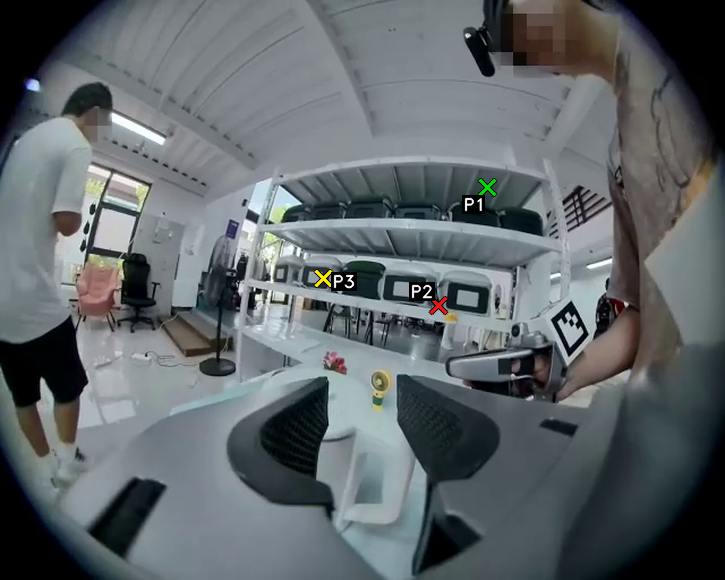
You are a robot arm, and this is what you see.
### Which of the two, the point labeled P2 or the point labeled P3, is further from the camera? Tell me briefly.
The point labeled P3 is the more distant one.

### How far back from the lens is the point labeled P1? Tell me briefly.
Maybe 88.4 cm.

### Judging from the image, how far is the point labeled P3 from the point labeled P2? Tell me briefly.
Around 74.5 cm, point to point.

